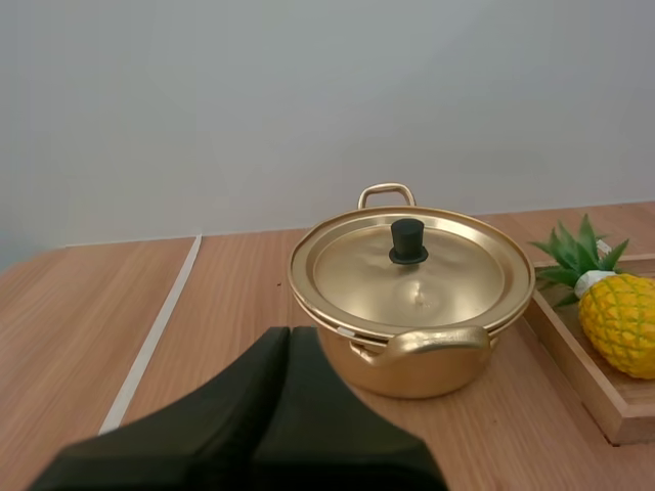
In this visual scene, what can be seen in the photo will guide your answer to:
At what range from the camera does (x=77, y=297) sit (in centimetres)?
39.5

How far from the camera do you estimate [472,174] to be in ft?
1.536

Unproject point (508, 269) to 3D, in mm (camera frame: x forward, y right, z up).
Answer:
(273, 119, -17)

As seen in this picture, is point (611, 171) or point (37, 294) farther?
point (611, 171)

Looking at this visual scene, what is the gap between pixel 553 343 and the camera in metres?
0.289

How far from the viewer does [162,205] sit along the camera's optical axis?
470 mm

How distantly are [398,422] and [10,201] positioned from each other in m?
0.493

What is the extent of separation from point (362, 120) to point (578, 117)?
0.242m

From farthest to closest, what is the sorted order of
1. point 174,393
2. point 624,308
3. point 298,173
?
point 298,173, point 174,393, point 624,308

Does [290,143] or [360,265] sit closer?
[360,265]

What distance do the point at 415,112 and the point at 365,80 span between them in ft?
0.208

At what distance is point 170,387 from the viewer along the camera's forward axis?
0.290m

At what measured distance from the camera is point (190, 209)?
1.556 ft

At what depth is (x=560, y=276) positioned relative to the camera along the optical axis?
0.300m

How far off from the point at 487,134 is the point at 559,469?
338 mm

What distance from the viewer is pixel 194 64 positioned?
0.392 metres

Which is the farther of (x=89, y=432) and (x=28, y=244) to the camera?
(x=28, y=244)

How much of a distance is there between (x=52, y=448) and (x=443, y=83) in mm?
450

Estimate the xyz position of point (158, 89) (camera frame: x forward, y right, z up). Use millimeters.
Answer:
(403, -180, 158)

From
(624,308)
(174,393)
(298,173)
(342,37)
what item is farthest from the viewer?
(298,173)

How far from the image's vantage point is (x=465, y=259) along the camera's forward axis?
0.929 feet

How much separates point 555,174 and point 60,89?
1.806 feet

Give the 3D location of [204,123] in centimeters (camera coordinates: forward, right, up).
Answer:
(42.3, -13.9, 13.0)
